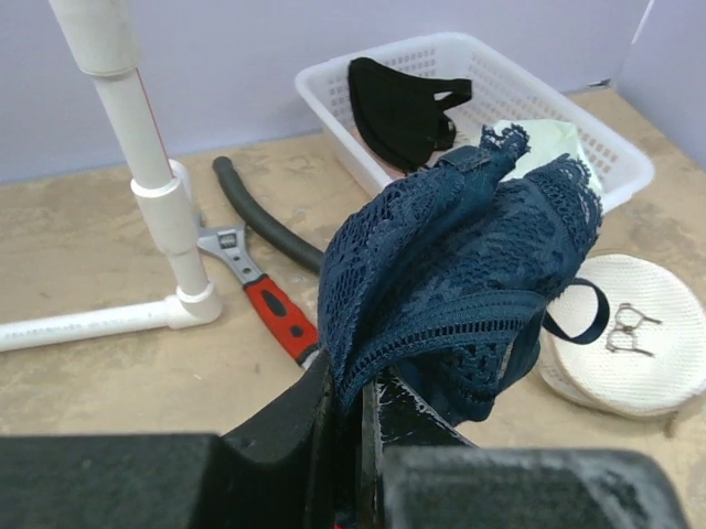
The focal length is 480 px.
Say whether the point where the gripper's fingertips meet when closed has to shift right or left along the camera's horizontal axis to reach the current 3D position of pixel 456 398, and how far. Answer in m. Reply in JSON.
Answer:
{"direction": "right", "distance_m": 0.025}

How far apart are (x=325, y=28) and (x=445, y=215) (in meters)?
0.545

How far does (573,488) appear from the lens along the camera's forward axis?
0.031m

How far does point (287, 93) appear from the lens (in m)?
0.630

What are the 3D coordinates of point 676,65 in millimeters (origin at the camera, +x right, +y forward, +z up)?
(470, 654, 289)

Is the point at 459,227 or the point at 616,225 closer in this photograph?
the point at 459,227

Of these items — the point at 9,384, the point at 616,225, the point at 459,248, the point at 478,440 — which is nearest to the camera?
the point at 459,248

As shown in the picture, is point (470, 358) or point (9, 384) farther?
point (9, 384)

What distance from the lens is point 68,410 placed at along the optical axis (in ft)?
1.368

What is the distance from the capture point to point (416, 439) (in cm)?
7.7

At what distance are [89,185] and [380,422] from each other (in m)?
0.617

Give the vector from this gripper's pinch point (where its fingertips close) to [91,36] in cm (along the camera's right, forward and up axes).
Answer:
(-13.6, 10.2, 14.3)

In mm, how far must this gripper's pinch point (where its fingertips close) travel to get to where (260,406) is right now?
297

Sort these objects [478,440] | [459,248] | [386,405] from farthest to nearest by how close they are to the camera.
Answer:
[478,440] > [459,248] > [386,405]

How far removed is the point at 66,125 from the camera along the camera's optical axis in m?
0.585

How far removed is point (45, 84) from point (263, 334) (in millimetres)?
379

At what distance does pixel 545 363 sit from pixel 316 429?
38.3 cm

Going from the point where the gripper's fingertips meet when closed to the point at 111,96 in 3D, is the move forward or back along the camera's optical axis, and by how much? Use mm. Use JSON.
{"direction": "forward", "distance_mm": 131}

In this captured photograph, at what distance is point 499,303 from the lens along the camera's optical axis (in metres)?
0.107

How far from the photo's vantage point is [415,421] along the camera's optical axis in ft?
0.279

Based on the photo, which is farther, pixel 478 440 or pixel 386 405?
pixel 478 440

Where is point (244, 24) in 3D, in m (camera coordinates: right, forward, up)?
(-0.124, 0.554, 0.276)

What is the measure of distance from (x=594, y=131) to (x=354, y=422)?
51.9 centimetres

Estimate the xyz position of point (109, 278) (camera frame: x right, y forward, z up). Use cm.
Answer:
(-25.1, 50.6, -1.4)

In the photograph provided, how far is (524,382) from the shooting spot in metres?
0.427

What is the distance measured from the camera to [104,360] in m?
0.445

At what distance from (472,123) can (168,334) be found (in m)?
0.453
